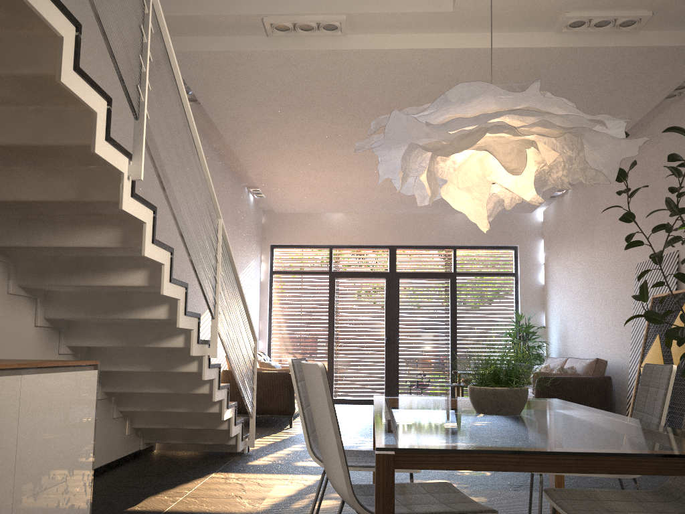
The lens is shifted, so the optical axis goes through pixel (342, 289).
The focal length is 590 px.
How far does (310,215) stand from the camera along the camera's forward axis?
1098 cm

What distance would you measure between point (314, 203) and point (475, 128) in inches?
311

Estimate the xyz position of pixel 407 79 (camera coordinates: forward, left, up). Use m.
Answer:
(5.40, -0.59, 1.91)

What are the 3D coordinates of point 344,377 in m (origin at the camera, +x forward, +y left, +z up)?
(10.82, -0.03, -1.61)

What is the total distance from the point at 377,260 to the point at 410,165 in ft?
28.3

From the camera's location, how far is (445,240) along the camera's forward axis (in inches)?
426

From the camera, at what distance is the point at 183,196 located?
3.44m

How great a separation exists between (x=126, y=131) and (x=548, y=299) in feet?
25.7

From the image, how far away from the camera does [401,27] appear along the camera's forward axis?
4.76 m

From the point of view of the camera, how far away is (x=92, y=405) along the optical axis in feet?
10.0

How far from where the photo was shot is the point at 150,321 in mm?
3907

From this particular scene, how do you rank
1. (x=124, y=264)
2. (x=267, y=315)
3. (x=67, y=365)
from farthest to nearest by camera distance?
(x=267, y=315) > (x=124, y=264) > (x=67, y=365)

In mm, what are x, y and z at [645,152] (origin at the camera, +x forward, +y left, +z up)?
(6727, -3445, 1551)

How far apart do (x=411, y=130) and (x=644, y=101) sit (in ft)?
15.2

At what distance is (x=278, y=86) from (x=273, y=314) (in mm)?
5978

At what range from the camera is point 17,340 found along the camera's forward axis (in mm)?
3426

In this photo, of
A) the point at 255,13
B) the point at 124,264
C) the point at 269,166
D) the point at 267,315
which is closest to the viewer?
the point at 124,264

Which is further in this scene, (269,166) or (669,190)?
(269,166)

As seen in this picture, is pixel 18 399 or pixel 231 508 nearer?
pixel 18 399

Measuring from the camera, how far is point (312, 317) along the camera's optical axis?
10965mm

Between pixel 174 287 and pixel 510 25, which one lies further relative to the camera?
pixel 510 25

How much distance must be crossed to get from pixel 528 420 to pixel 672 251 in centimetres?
490

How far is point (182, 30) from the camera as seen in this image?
15.9 feet
